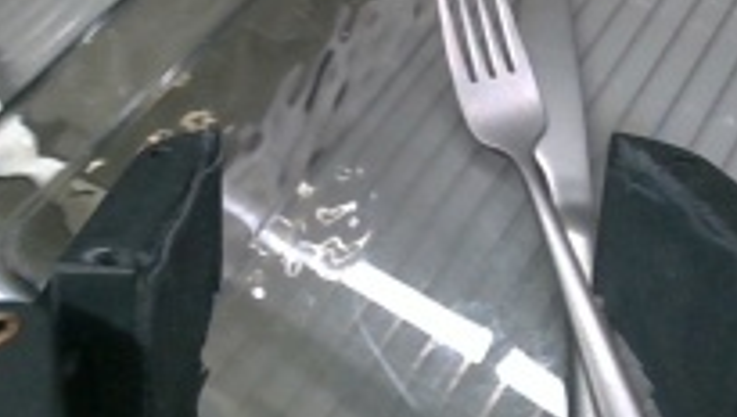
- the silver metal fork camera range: 0.236 m
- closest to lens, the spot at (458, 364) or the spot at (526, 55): the spot at (458, 364)
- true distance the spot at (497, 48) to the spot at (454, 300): 0.083 m
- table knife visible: 1
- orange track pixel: no orange track in this image
